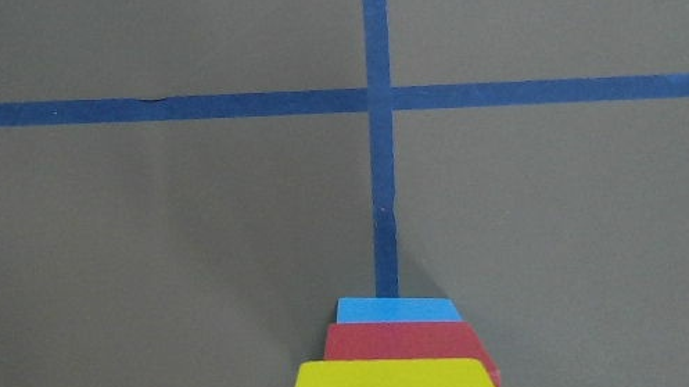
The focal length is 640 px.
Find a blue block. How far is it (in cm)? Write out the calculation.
Location: (354, 311)
Opposite edges: (337, 310), (456, 310)
Size in the image = 456 − 337 = 119 px
Actual size ≈ 4.8 cm
Depth = focal length × actual size ÷ size in the image = 640 × 4.8 ÷ 119 = 25.8 cm
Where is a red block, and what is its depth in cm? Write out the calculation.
Location: (397, 340)
Opposite edges: (329, 329), (490, 357)
Size in the image = √((490 − 329)² + (357 − 329)²) = 163 px
Actual size ≈ 5.7 cm
Depth = focal length × actual size ÷ size in the image = 640 × 5.7 ÷ 163 = 22.4 cm
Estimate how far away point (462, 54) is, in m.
0.27
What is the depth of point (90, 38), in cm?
27.1
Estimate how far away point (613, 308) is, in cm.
27.7
